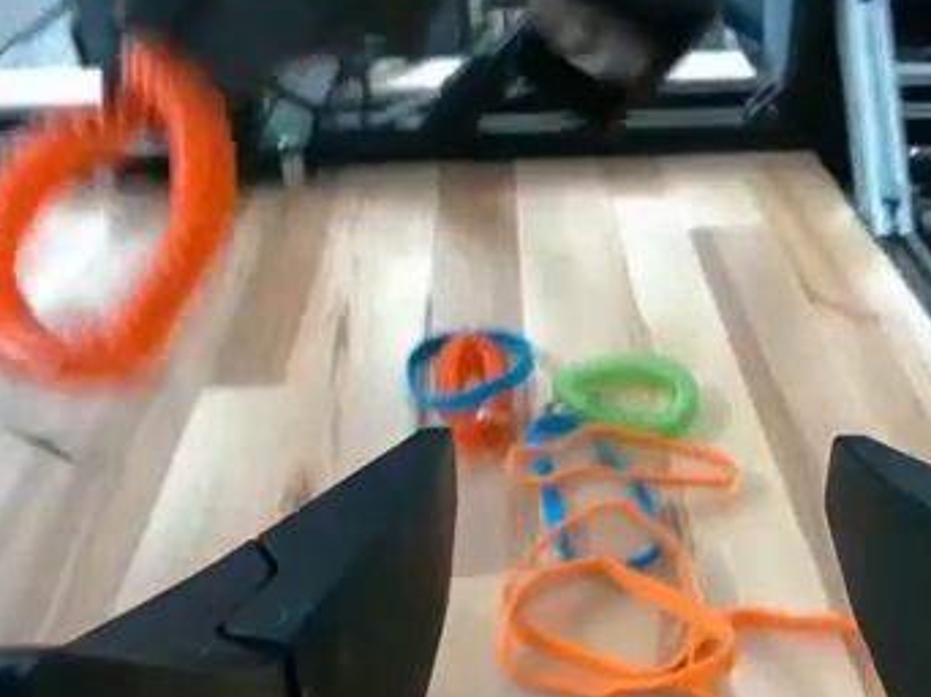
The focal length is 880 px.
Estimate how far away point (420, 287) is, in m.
0.42
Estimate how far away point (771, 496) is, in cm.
30.7
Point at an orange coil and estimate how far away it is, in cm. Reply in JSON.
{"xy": [104, 352], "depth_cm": 13.6}
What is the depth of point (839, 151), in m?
0.52
